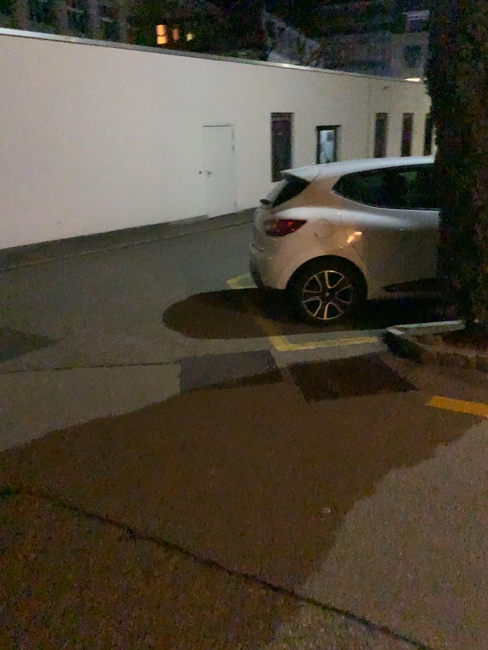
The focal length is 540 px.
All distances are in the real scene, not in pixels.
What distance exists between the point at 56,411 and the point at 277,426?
1432 millimetres

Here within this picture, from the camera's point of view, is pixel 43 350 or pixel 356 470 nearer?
pixel 356 470

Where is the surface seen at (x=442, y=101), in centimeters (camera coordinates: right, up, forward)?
(121, 131, 329)

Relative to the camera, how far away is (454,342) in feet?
12.7

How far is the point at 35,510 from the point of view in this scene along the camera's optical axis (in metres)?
2.44

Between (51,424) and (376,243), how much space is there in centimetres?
295

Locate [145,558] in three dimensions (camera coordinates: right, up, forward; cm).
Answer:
(-38, -93, 209)

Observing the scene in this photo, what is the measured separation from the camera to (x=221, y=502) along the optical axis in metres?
2.39

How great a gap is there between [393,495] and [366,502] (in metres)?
0.14

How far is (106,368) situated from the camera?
13.4 feet

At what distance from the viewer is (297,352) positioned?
4.13 metres

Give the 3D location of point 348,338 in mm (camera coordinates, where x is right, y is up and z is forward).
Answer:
(861, -162, 4422)

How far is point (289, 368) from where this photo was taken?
3855mm

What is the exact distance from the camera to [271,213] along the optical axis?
4785 mm

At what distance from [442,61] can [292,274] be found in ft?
6.55

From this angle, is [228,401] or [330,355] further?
[330,355]

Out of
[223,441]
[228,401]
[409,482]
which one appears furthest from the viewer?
[228,401]

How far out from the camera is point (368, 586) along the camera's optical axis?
187 cm

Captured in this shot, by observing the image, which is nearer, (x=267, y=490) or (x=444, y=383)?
(x=267, y=490)

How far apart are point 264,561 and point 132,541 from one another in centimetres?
55

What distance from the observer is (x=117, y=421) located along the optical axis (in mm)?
3240

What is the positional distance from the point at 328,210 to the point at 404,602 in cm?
341

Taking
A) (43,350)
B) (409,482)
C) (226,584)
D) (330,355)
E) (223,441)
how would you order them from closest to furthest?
(226,584)
(409,482)
(223,441)
(330,355)
(43,350)
